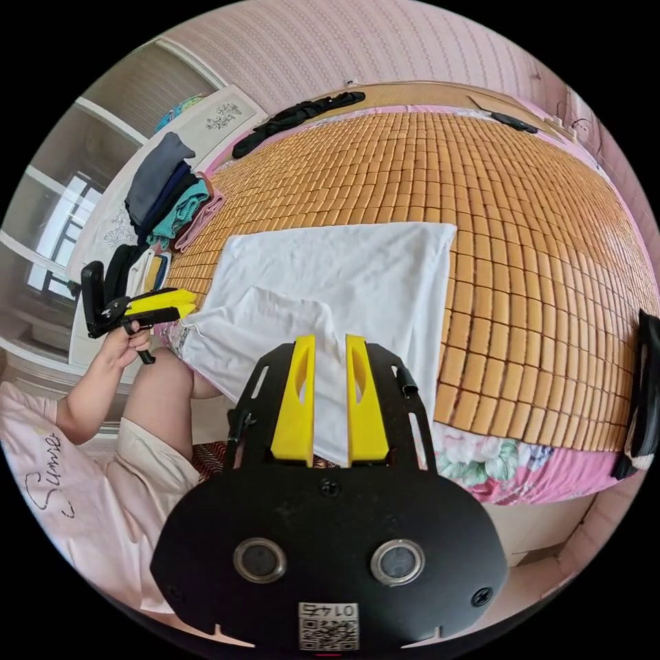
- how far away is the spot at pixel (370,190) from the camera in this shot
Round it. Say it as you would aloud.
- Twenty-seven centimetres.
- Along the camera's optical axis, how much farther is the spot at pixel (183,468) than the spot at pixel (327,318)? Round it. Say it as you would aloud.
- Five centimetres.
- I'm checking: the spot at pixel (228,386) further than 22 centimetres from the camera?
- Yes.
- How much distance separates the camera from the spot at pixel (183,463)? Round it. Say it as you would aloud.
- Twenty-nine centimetres.
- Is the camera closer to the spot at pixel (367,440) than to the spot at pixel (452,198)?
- Yes.
